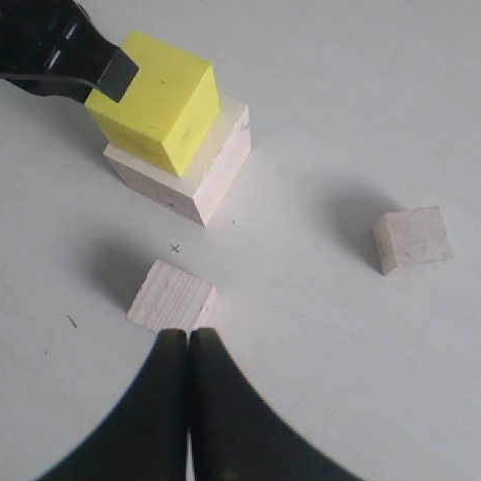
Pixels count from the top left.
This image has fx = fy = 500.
After the tiny pale wooden cube at column 412, row 243 and the top cube at column 164, row 117 trade places, the tiny pale wooden cube at column 412, row 243 ends up on which side of where it started in the image, right or left?
[1] left
[2] right
Answer: [1]
If objects were handed over in order from the top of the image to the bottom, which of the tiny pale wooden cube at column 412, row 243 or the top cube at column 164, row 117 would be handed over first?
[1] the top cube
[2] the tiny pale wooden cube
Answer: [1]
Rotate the picture 90 degrees clockwise. Does the tiny pale wooden cube at column 412, row 243 end up above or below the top cube at column 164, row 117?
[1] below
[2] above
Answer: [1]
